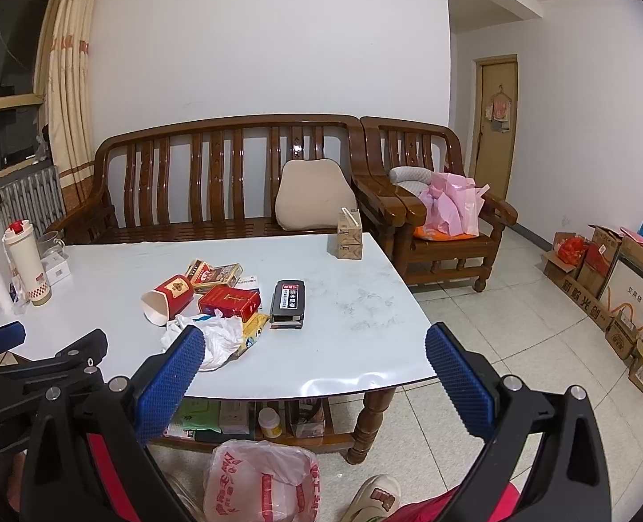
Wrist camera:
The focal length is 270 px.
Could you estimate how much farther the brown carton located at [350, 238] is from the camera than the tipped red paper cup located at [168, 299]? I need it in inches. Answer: 8.0 inches
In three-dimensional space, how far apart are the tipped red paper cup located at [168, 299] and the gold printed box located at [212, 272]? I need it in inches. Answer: 4.9 inches
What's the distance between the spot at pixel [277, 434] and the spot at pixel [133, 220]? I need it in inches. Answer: 58.4 inches
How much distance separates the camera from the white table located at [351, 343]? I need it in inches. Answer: 15.2 inches
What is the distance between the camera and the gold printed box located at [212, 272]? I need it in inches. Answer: 19.4 inches
